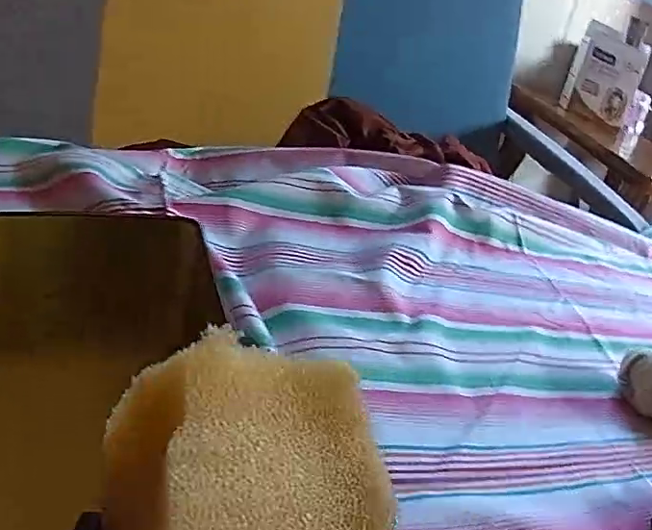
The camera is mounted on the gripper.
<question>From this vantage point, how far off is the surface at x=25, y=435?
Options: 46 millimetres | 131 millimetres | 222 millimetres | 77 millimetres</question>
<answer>222 millimetres</answer>
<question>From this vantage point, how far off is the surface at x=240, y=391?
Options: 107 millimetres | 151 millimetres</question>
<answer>107 millimetres</answer>
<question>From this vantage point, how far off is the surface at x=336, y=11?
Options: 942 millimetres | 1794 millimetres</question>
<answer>942 millimetres</answer>
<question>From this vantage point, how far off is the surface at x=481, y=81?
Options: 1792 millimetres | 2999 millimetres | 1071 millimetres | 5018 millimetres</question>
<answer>1071 millimetres</answer>
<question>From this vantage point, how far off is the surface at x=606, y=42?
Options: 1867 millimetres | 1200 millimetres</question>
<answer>1200 millimetres</answer>
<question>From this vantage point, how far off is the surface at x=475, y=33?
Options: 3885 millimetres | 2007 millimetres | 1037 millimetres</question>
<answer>1037 millimetres</answer>
